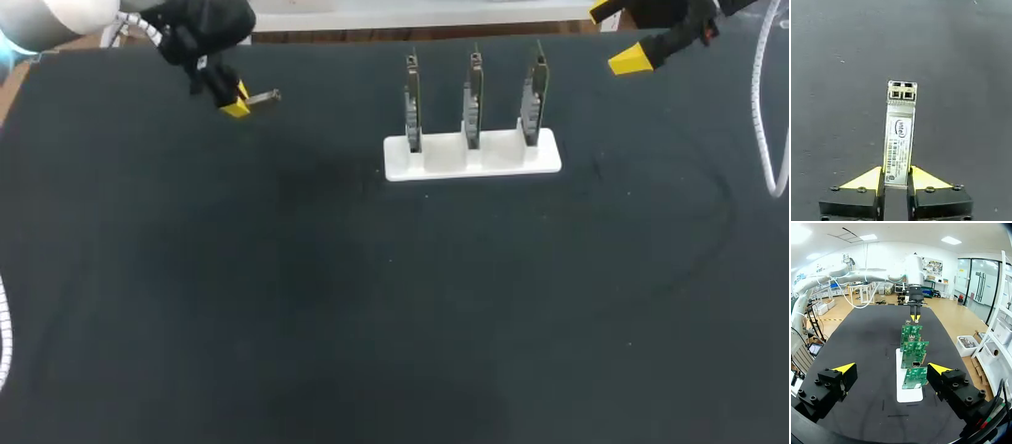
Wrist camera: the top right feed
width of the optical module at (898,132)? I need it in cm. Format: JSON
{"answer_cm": 1.4}

